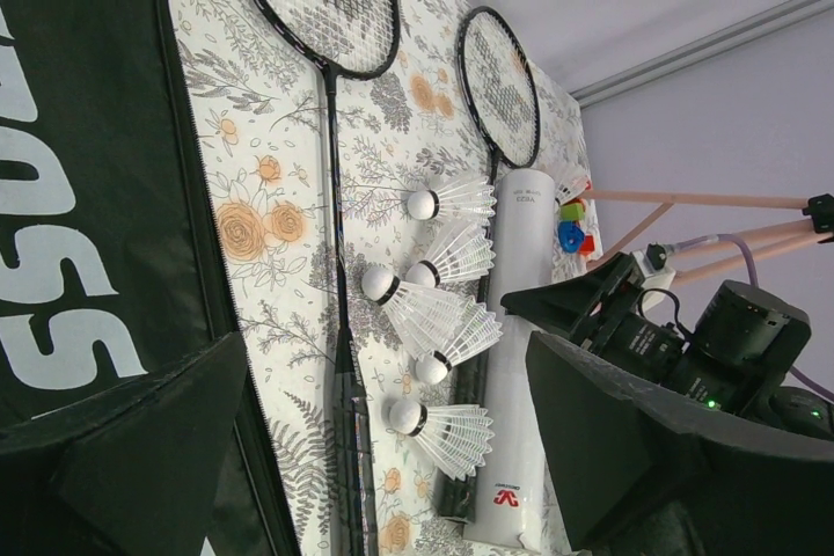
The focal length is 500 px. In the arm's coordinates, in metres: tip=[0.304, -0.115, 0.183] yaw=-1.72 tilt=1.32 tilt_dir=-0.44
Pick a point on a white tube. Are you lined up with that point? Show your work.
White tube: at (505, 527)
Spot straight below the gripper: (143, 386)
Gap right in the picture ≈ 0.287 m
Gap up in the picture ≈ -0.093 m
Picture right, in the arm's axes = (cos(yaw), sin(yaw)) = (cos(-1.72), sin(-1.72)) = (-0.149, -0.989)
Picture up, in the arm's axes = (-sin(yaw), cos(yaw)) = (0.989, -0.149)
Move = gap right · picture right + gap up · picture up = 0.287 · (-0.149, -0.989) + (-0.093) · (0.989, -0.149) = (-0.135, -0.270) m
Goal = tip + move = (0.304, -0.115) + (-0.135, -0.270) = (0.169, -0.385) m
Distance to move = √((-0.135)² + (-0.270)²) = 0.302 m
Lined up (within 0.02 m)? 0.302 ≥ 0.02, so no
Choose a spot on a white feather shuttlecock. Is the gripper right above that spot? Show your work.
White feather shuttlecock: at (458, 261)
Spot straight below the gripper: (143, 386)
Gap right in the picture ≈ 0.238 m
Gap up in the picture ≈ 0.127 m
Picture right, in the arm's axes = (cos(yaw), sin(yaw)) = (cos(-1.72), sin(-1.72)) = (-0.149, -0.989)
Picture up, in the arm's axes = (-sin(yaw), cos(yaw)) = (0.989, -0.149)
Move = gap right · picture right + gap up · picture up = 0.238 · (-0.149, -0.989) + 0.127 · (0.989, -0.149) = (0.090, -0.254) m
Goal = tip + move = (0.304, -0.115) + (0.090, -0.254) = (0.394, -0.369) m
Distance to move = √(0.090² + (-0.254)²) = 0.269 m
Lined up (within 0.02 m)? 0.269 ≥ 0.02, so no
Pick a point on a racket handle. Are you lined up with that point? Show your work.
Racket handle: at (352, 422)
Spot straight below the gripper: (143, 386)
Gap right in the picture ≈ 0.135 m
Gap up in the picture ≈ -0.013 m
Picture right, in the arm's axes = (cos(yaw), sin(yaw)) = (cos(-1.72), sin(-1.72)) = (-0.149, -0.989)
Picture up, in the arm's axes = (-sin(yaw), cos(yaw)) = (0.989, -0.149)
Move = gap right · picture right + gap up · picture up = 0.135 · (-0.149, -0.989) + (-0.013) · (0.989, -0.149) = (-0.033, -0.132) m
Goal = tip + move = (0.304, -0.115) + (-0.033, -0.132) = (0.271, -0.247) m
Distance to move = √((-0.033)² + (-0.132)²) = 0.136 m
Lined up (within 0.02 m)? 0.136 ≥ 0.02, so no
